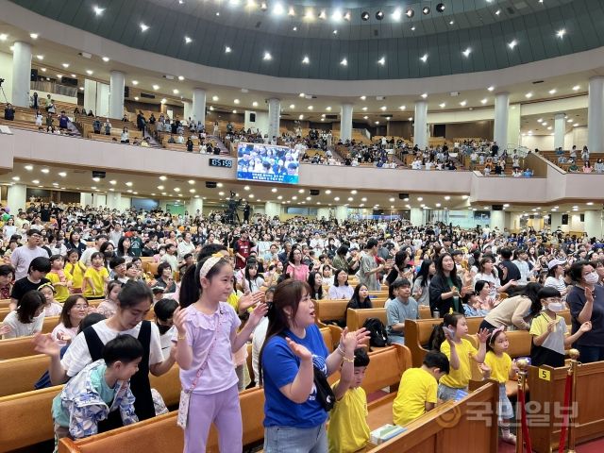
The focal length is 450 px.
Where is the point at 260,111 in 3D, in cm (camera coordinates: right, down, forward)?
(-330, -900, 3572)

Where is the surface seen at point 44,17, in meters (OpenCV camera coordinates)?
(-12.54, -10.20, 22.19)

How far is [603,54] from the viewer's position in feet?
75.7

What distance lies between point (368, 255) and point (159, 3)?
2445cm

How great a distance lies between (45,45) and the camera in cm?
2325

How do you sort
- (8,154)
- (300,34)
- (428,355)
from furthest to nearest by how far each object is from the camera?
(300,34) → (8,154) → (428,355)

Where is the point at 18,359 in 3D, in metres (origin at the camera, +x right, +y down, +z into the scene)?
(-2.43, 1.14, 3.90)

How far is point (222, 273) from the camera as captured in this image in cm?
256

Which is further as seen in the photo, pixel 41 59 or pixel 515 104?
pixel 515 104

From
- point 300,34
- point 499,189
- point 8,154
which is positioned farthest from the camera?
point 300,34

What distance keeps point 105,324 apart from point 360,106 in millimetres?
32540

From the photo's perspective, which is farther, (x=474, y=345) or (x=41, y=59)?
(x=41, y=59)

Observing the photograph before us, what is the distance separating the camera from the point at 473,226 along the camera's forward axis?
31328mm

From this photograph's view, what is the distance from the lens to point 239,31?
29.3 meters

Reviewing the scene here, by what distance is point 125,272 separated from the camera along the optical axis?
6.75 meters

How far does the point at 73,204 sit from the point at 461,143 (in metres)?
28.5

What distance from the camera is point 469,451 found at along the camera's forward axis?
3.21 metres

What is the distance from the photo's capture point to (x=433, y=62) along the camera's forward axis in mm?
29406

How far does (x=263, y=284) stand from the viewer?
8055 millimetres

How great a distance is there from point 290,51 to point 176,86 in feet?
25.9

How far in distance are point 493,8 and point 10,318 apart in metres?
28.8

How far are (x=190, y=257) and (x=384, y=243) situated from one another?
947 centimetres
